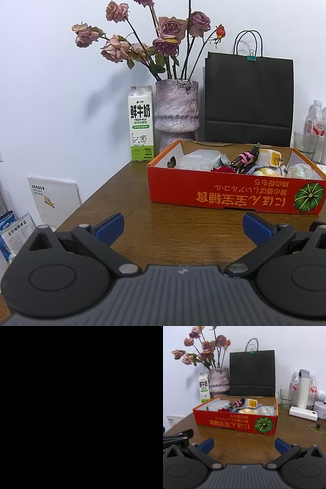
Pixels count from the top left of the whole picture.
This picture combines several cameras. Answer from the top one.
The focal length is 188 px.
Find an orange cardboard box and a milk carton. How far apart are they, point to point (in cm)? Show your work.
Orange cardboard box: pixel (236, 193), depth ~ 29.6 cm
Milk carton: pixel (141, 125), depth ~ 54.1 cm
Difference across the image ~ 27.3 cm
Depth difference = 54.1 - 29.6 = 24.5 cm
Total distance = sqrt(difference across the image**2 + depth difference**2) = sqrt(27.3**2 + 24.5**2) = 36.7 cm
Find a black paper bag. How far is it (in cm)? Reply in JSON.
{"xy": [248, 98], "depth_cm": 47.2}
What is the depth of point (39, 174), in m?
0.81
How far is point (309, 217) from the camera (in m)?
0.27
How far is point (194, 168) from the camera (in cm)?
35.2
